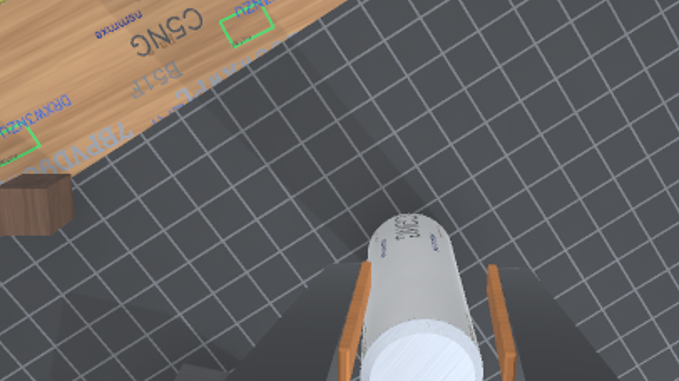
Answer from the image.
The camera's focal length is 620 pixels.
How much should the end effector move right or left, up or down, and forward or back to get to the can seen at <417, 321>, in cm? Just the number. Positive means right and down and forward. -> [-0.6, 7.4, 11.1]
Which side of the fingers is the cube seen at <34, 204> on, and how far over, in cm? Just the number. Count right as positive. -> -22.1
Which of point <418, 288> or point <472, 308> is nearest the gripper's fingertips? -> point <418, 288>
